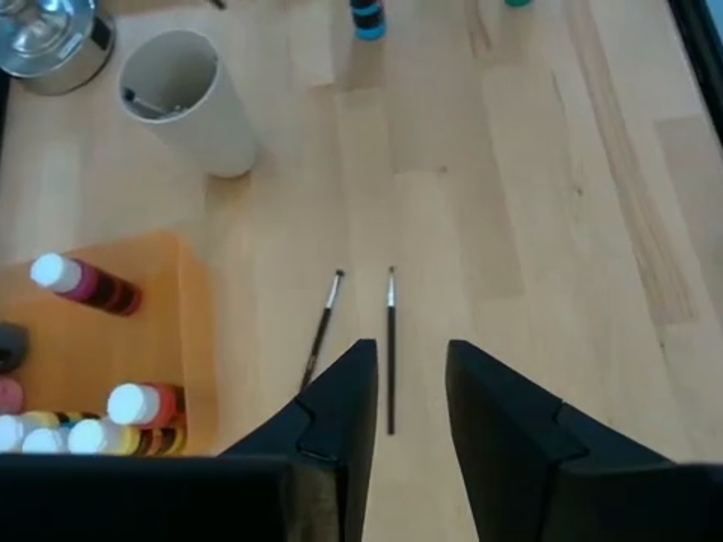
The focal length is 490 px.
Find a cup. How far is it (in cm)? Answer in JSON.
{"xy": [176, 91], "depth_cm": 41.6}
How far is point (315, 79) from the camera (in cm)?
50.0
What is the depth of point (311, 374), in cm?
41.6
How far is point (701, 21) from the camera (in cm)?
45.0
